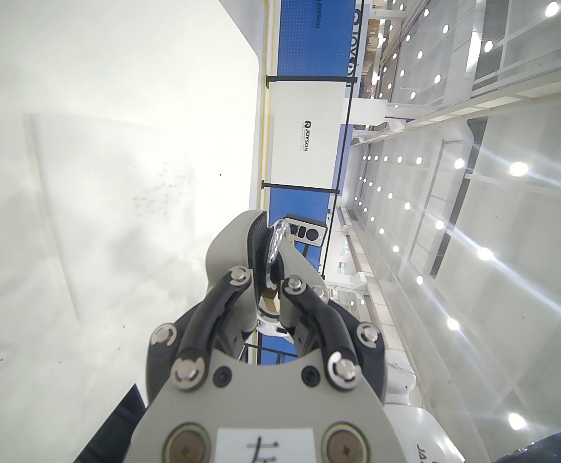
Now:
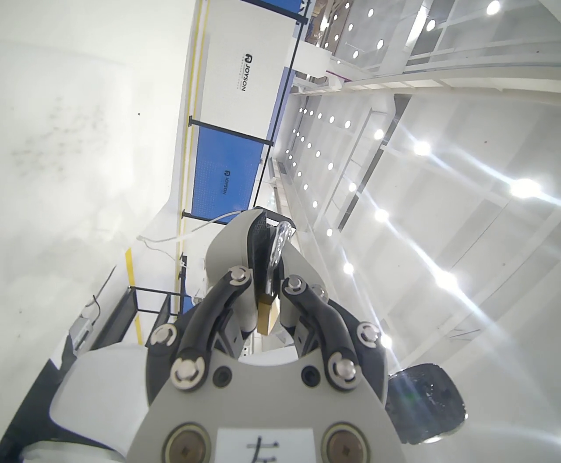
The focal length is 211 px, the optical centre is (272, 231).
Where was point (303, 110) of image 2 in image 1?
[367, 157]
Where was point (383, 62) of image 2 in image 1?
[445, 94]
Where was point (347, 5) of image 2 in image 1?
[394, 56]
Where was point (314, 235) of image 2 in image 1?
[401, 285]
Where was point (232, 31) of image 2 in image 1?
[292, 107]
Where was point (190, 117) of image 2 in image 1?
[262, 181]
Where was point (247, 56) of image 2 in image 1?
[306, 122]
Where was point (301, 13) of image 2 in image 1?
[350, 75]
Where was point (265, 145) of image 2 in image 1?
[332, 194]
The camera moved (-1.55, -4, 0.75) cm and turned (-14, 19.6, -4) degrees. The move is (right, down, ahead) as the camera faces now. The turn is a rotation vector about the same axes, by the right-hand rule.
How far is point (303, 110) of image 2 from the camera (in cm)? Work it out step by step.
Same point in image 1: (367, 157)
Lens distortion: small
With the camera's turn undone = (367, 157) rotated by (14, -19.6, 4) degrees = (301, 108)
Parallax in x = 301 - 303 = -2 px, too small to triangulate
Depth by eye ≈ 779.5 cm
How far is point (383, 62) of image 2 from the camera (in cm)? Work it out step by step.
Same point in image 1: (445, 94)
Lens distortion: too large to triangulate
Depth by eye ≈ 477.2 cm
